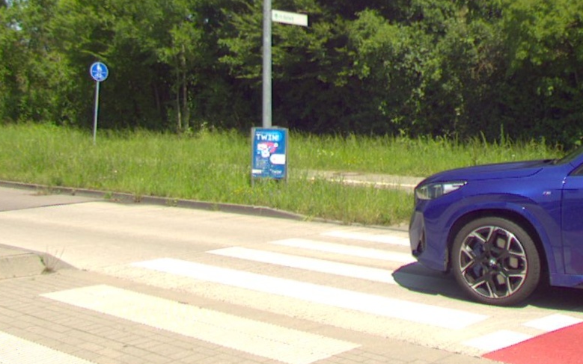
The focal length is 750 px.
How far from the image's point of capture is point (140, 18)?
26460 millimetres

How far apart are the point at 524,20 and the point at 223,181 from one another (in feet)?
29.5

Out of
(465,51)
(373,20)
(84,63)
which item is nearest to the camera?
(465,51)

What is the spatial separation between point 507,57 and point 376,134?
216 inches

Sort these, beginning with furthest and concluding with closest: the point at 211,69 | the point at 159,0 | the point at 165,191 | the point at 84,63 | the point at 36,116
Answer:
1. the point at 36,116
2. the point at 84,63
3. the point at 211,69
4. the point at 159,0
5. the point at 165,191

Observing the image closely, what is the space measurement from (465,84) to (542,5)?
382 centimetres

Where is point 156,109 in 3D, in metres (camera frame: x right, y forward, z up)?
(-5.50, 30.80, 2.94)

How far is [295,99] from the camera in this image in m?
24.8

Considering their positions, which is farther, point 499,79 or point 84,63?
point 84,63

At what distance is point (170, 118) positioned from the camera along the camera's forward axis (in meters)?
30.1

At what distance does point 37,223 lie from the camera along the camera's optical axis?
10.7m

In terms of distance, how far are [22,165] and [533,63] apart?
12.1m

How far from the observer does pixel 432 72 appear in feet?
68.1

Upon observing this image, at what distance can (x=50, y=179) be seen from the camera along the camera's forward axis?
1571cm

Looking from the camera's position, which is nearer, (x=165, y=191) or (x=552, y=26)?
(x=165, y=191)

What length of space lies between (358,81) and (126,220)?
14.1m

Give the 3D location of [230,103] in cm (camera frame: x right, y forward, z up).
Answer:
(-230, 2828, 290)

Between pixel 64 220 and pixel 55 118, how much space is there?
2615cm

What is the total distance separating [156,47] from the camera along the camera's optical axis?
2922cm

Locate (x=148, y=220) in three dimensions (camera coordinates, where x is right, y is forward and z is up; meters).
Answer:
(-2.10, 11.31, -0.53)

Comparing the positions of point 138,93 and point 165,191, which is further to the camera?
point 138,93

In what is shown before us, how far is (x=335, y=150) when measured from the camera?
20084 millimetres

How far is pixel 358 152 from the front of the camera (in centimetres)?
1964
